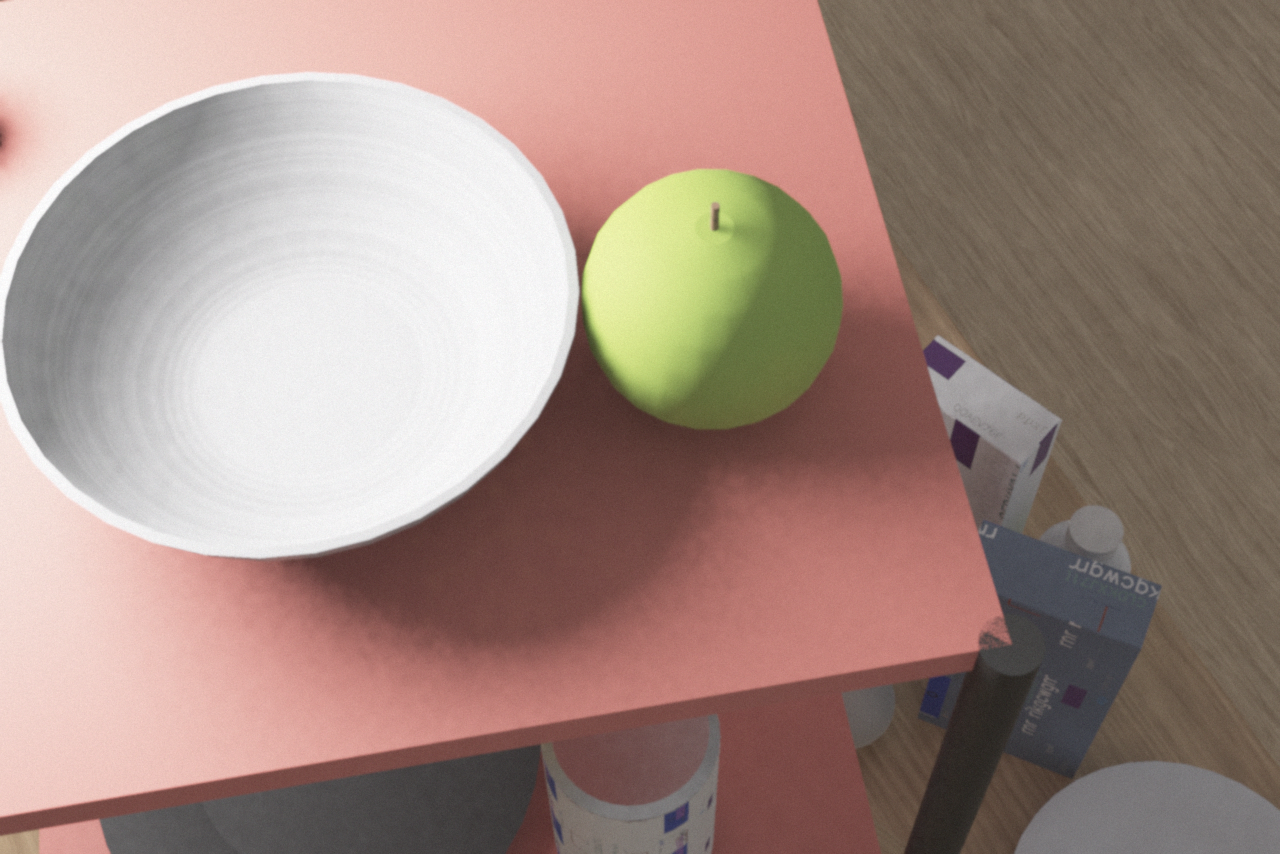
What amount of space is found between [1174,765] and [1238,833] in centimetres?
5.1

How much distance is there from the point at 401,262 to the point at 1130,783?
26.74 inches

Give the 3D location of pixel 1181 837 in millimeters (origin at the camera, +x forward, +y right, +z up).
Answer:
(1098, 314, -238)

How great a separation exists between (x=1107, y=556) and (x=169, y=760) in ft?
2.192

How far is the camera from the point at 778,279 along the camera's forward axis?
0.515 meters

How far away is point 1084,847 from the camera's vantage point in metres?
1.093

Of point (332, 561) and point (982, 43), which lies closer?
point (332, 561)

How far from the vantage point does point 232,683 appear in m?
0.525

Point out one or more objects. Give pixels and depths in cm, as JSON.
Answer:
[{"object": "can", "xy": [636, 789], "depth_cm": 68.0}]

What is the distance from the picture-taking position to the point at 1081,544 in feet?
3.455

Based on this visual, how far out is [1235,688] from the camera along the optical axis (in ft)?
6.001

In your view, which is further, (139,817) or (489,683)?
(139,817)

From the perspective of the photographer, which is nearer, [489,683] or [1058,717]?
[489,683]

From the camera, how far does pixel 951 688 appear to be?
3.577 feet

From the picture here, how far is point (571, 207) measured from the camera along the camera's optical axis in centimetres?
60.8

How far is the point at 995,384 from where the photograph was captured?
1.061 m

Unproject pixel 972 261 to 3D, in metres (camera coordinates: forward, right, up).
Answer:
(2.090, 0.367, 0.183)

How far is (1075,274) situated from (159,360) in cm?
163.8
